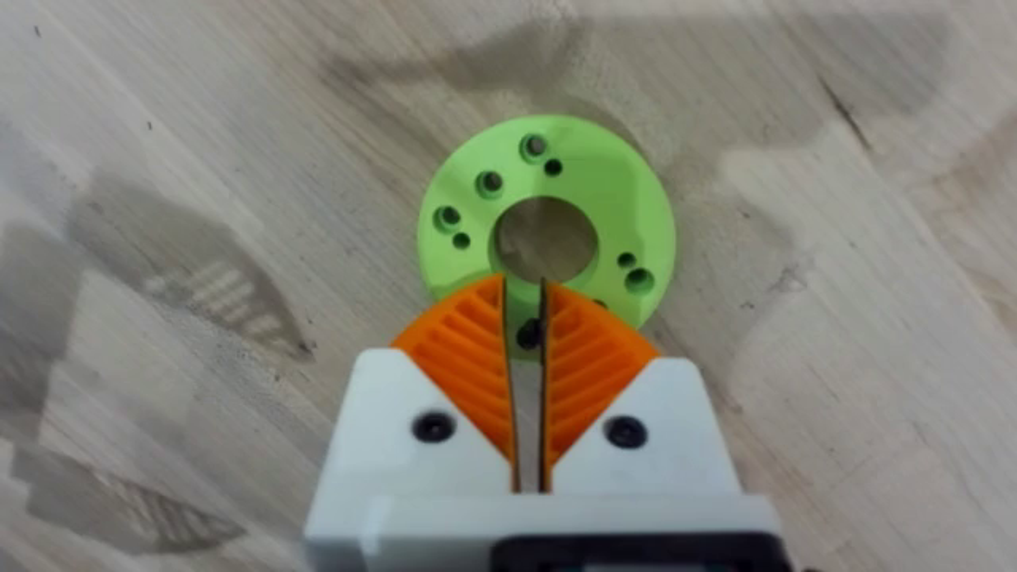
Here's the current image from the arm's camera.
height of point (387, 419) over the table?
About 13 cm.
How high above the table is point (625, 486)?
About 14 cm.
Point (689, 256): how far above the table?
About 0 cm.
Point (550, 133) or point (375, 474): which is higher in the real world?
Point (375, 474).
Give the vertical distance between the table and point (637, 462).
About 14 cm.
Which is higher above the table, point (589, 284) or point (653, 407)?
Point (653, 407).
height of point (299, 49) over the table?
About 0 cm.
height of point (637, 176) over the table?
About 2 cm.
